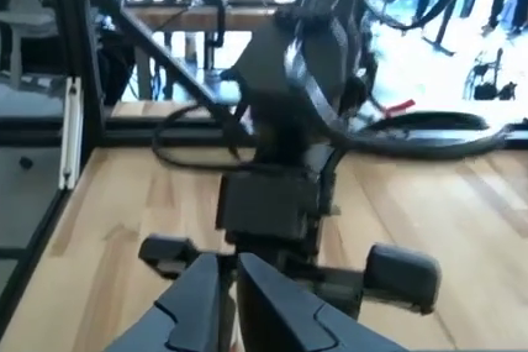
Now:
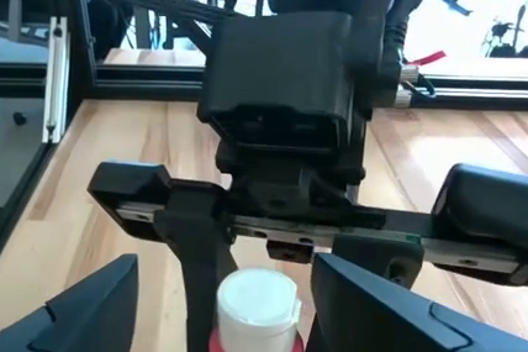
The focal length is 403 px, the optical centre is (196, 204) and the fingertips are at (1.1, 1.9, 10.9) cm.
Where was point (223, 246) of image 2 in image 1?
[227, 289]
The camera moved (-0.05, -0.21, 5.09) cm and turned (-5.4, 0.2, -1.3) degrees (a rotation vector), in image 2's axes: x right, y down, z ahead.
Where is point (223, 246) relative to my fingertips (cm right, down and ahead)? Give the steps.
In image 1: (227, 289)
Lens distortion: small
Without the rotation = (227, 289) rotated by (5.4, -0.2, 1.3) degrees = (224, 251)
Shift in y = 251 - 246 = 5 px, too small to triangulate
Depth ≈ 17.1 cm
Right of the camera = (x - centre x) × depth / focal length = (223 - 196) × 17.1 / 403 = 1.1 cm
Down from the camera = (y - centre y) × depth / focal length = (246 - 204) × 17.1 / 403 = 1.8 cm
From the fingertips = (right, down, depth) - fingertips = (1.1, 1.8, 17.1) - (1.1, 1.9, 10.9) = (0.0, -0.1, 6.2) cm
Would the fingertips close on that exact spot? no
